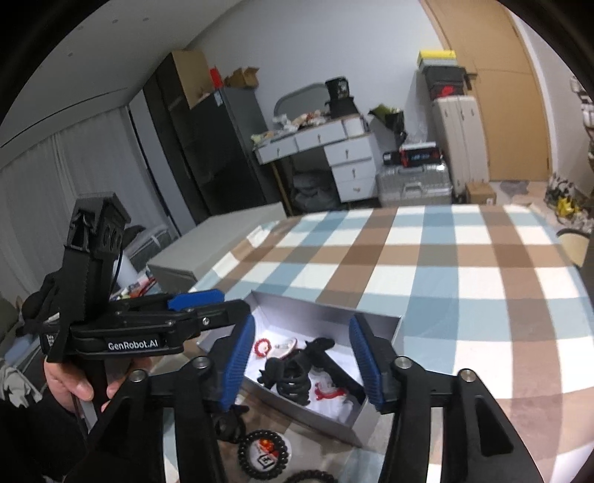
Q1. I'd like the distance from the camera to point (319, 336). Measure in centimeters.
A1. 24.3 cm

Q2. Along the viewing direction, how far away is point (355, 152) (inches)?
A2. 58.1 in

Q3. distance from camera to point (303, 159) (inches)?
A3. 82.3 in

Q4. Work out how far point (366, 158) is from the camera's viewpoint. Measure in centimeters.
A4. 147.4 cm

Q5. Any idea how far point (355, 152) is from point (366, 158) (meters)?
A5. 0.086 m

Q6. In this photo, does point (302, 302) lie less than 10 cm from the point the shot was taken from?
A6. no

